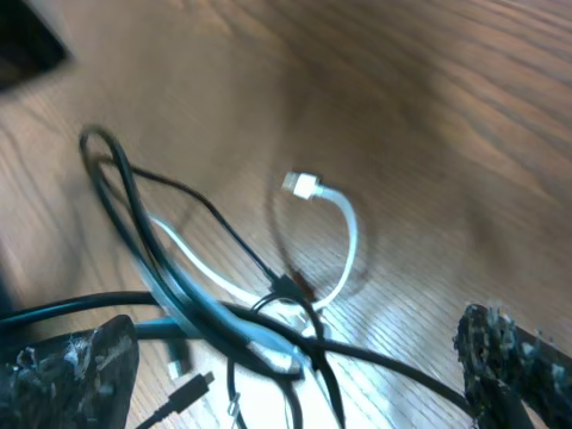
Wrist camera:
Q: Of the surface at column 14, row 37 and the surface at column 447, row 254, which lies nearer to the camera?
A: The surface at column 14, row 37.
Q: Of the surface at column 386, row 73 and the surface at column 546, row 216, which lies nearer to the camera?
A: The surface at column 546, row 216.
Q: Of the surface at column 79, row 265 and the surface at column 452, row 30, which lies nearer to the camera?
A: The surface at column 452, row 30.
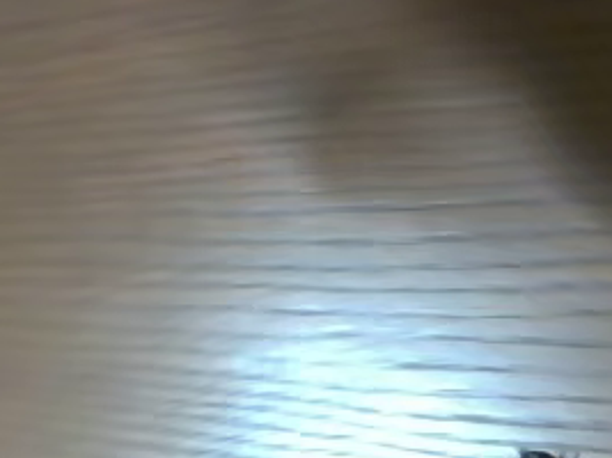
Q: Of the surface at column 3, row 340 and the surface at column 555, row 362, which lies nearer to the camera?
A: The surface at column 555, row 362.
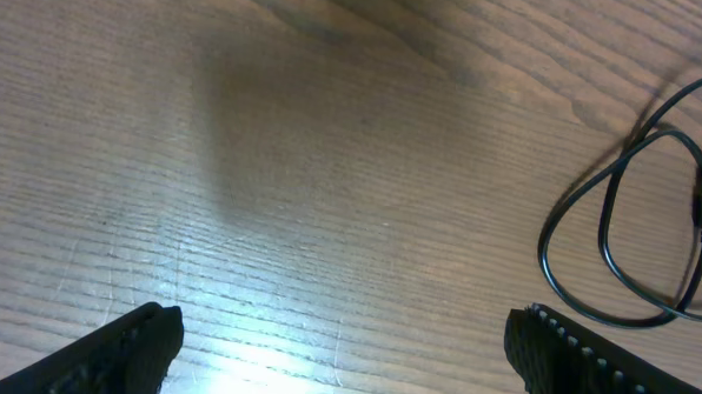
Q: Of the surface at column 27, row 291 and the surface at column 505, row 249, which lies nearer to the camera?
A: The surface at column 27, row 291.
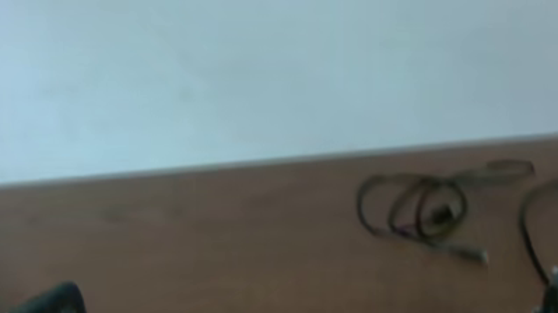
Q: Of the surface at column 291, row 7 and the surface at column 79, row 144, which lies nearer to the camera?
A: The surface at column 291, row 7.
